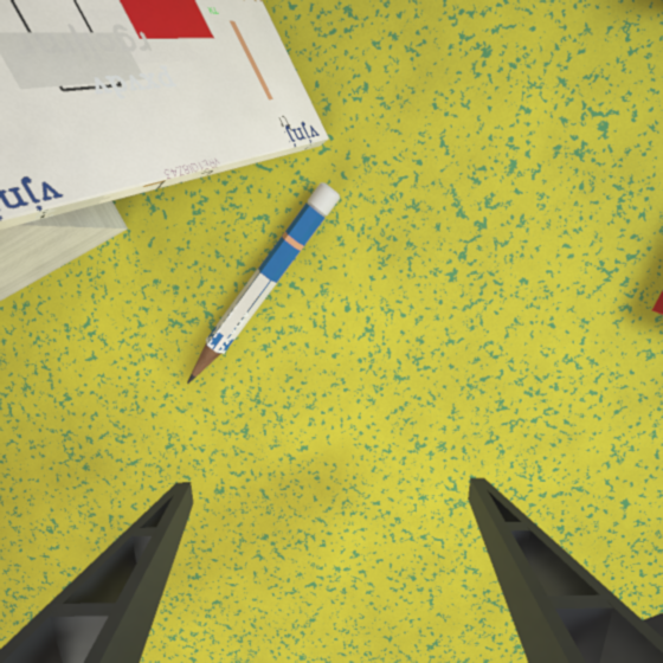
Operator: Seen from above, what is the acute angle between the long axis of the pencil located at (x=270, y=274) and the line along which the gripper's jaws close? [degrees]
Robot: 52
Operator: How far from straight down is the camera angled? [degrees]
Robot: 12
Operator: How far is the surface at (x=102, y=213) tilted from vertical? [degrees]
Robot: 0
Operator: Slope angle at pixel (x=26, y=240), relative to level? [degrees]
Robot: 90
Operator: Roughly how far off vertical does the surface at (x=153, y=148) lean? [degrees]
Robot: 39
